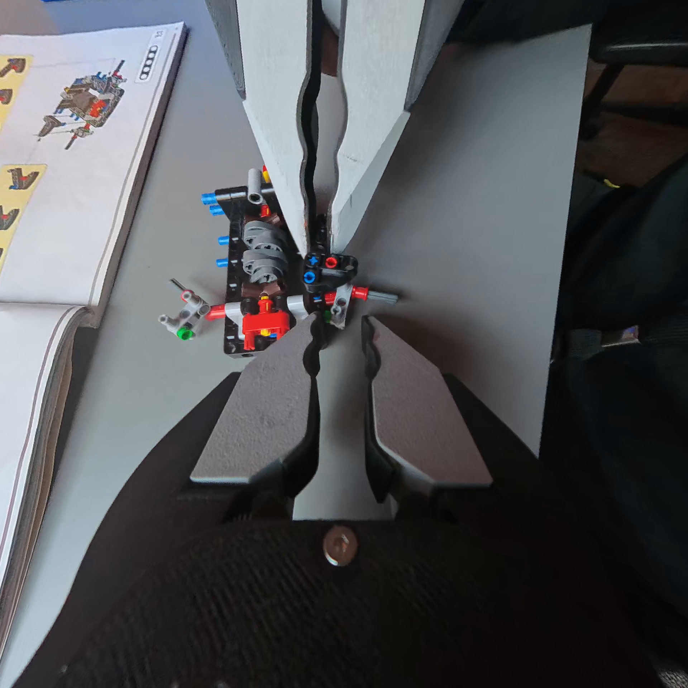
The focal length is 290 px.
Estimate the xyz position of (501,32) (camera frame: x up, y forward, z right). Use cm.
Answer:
(21.3, 19.7, 10.7)

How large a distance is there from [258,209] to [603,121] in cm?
133.1

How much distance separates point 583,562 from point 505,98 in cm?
25.3

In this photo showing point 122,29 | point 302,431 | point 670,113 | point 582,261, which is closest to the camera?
point 302,431

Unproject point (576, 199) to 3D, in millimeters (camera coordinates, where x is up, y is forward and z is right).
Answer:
(141, 281, 226)

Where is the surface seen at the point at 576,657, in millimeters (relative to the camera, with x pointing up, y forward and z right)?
(-42, 39, 31)

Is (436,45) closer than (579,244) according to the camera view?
Yes

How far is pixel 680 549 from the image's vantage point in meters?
0.14

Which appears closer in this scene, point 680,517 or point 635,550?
point 680,517

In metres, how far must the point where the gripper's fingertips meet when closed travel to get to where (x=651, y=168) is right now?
1.28

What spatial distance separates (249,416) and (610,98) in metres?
1.40

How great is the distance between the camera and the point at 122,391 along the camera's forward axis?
16.6 centimetres

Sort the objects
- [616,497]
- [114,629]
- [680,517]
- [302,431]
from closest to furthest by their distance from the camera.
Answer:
[114,629] < [302,431] < [680,517] < [616,497]

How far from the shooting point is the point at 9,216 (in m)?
0.21

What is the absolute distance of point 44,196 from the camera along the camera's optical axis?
208 mm

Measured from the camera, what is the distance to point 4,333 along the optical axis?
6.61 inches

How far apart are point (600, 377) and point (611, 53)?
0.27 m

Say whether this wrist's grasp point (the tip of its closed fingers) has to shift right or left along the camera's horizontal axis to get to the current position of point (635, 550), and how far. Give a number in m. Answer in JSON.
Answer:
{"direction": "right", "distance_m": 0.162}

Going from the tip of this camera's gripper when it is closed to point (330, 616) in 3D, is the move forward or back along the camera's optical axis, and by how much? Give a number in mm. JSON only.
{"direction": "back", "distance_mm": 110}

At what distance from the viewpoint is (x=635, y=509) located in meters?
0.15

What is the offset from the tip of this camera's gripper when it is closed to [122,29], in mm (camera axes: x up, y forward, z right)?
(258, 99, -193)

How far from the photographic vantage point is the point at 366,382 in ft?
0.50

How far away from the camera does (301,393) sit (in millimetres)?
86

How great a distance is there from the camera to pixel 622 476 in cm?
15.3

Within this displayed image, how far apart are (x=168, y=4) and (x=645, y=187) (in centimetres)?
41.4

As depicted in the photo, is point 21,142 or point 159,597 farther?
point 21,142

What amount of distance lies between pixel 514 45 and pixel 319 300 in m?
0.24
